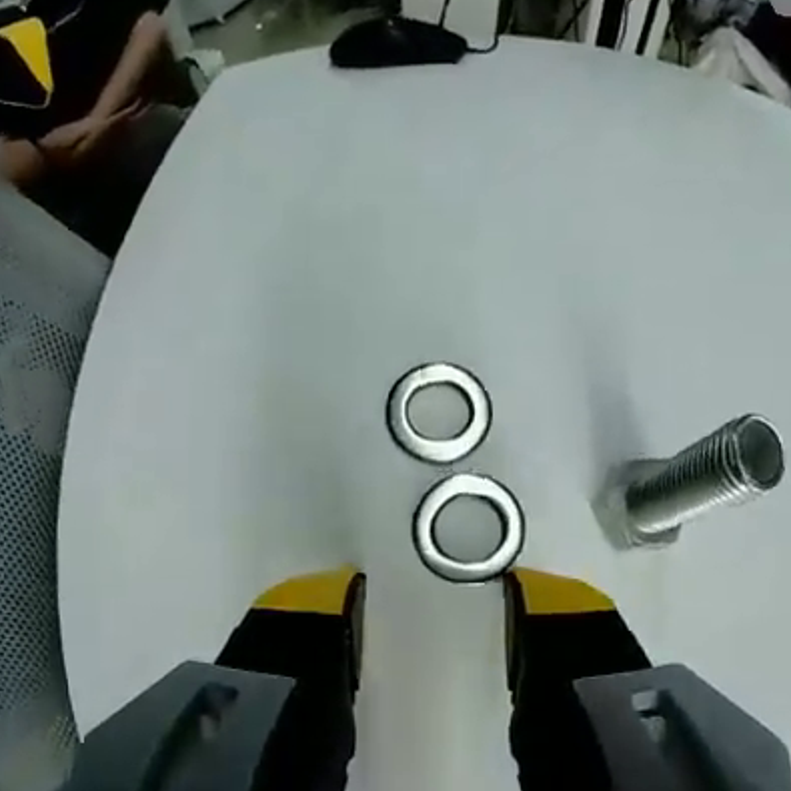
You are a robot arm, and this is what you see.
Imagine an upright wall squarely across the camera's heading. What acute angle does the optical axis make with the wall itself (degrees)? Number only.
24
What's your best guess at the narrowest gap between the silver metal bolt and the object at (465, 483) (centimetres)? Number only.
2.5
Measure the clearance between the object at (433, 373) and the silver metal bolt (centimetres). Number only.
4.5
